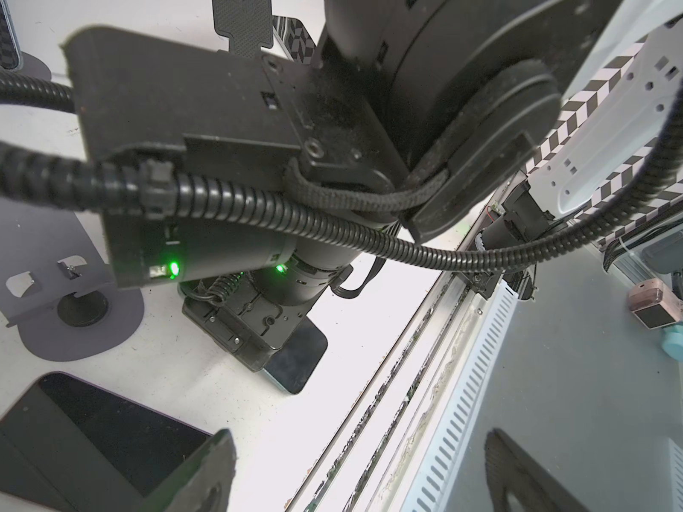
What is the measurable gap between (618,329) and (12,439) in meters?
0.871

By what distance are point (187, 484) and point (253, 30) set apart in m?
0.456

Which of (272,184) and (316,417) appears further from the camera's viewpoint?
(316,417)

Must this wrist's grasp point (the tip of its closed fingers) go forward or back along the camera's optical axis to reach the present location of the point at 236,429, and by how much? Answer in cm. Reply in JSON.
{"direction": "forward", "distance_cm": 16.5}

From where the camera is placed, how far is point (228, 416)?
0.855 ft

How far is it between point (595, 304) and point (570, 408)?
25.7cm

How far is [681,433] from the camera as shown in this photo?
19.19 inches

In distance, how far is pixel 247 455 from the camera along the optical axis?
25.2 centimetres

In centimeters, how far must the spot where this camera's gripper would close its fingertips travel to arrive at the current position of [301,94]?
10.7

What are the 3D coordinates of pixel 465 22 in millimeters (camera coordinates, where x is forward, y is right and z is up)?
(75, 31, 55)

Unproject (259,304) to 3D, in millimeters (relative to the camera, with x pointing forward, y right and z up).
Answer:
(193, -55, -32)

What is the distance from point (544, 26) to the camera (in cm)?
7.8

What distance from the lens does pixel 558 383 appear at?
16.97 inches

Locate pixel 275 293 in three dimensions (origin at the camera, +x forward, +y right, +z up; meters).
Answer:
(0.189, -0.043, -0.024)

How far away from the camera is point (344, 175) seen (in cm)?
9.0

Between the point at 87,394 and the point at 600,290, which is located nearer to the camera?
the point at 87,394

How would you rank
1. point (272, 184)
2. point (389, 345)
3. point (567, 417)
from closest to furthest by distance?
point (272, 184), point (389, 345), point (567, 417)

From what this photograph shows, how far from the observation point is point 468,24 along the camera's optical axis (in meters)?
0.075

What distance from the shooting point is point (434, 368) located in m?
0.369

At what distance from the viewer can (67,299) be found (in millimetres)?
254

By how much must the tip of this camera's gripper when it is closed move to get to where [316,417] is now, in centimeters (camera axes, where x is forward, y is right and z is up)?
(19.6, -2.8, -10.2)

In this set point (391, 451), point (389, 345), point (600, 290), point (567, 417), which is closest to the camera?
point (391, 451)

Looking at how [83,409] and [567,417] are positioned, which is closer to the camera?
[83,409]

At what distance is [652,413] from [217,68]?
77.1 centimetres

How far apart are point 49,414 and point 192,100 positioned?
0.284 m

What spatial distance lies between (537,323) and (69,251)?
60.4 cm

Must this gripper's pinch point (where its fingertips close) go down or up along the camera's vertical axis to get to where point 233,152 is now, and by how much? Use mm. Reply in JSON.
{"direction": "up", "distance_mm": 79}
